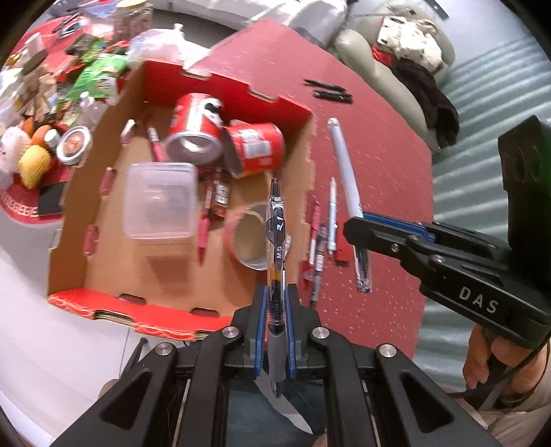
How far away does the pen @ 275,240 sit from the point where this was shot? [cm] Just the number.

10.1

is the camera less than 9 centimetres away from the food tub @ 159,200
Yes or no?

no

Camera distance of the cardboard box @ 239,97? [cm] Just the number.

24.6

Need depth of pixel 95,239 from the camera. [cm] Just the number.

19.3

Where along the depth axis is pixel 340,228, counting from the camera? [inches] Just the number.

13.8

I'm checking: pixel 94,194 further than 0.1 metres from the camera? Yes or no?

yes

